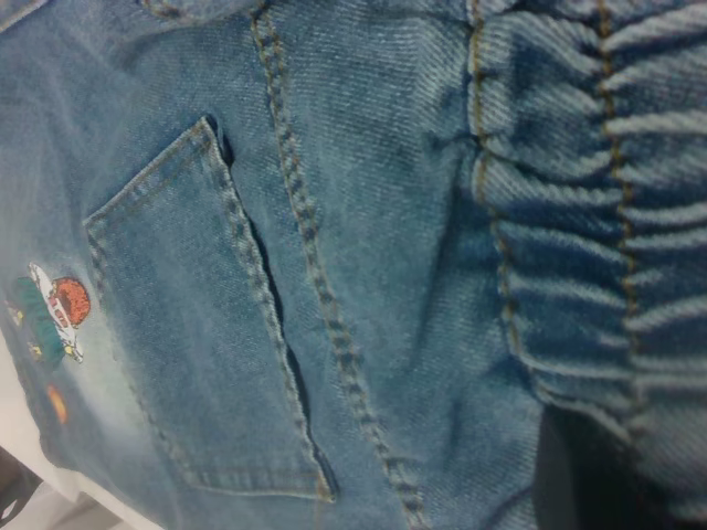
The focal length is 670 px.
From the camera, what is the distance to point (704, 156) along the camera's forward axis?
108 mm

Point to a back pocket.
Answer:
[210, 342]
